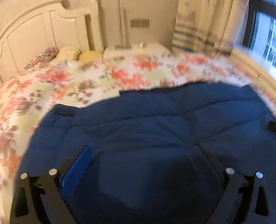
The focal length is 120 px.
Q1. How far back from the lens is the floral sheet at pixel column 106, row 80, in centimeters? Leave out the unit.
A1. 31.4

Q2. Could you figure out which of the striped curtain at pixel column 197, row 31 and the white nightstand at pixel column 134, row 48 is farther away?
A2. white nightstand

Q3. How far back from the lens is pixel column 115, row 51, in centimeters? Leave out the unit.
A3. 89.9

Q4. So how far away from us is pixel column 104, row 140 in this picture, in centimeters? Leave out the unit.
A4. 12.4

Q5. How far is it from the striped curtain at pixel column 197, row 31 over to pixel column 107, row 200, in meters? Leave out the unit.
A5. 1.018

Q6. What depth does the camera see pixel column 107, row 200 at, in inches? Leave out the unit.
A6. 3.3

